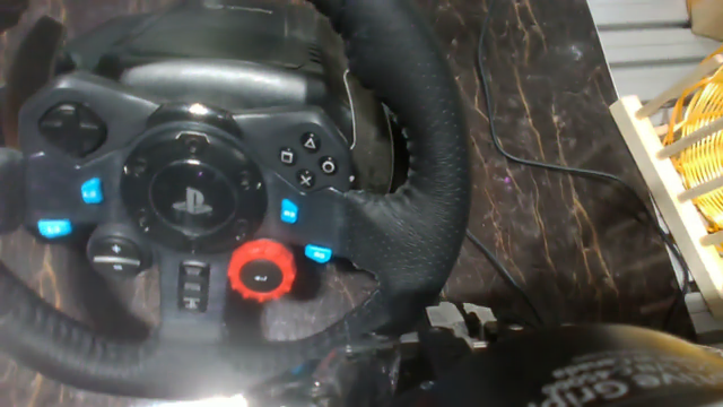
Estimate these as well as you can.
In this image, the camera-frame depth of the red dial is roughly 26.9 centimeters.
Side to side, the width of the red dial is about 3.5 centimeters.
